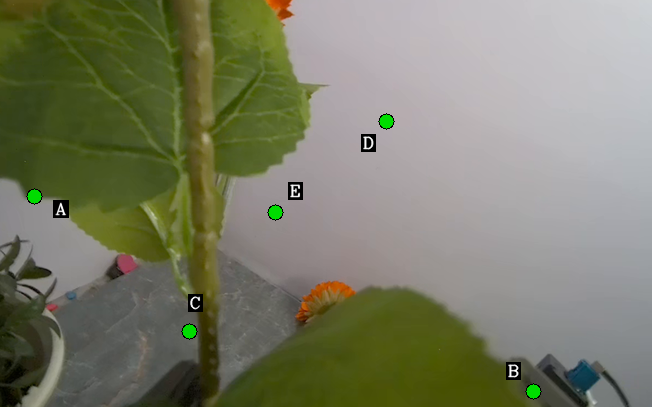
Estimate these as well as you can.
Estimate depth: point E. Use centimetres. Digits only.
73.1
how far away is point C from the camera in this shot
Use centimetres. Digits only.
56.1
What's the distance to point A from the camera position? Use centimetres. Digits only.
7.2
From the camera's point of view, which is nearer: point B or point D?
point B
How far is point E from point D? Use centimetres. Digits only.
27.6
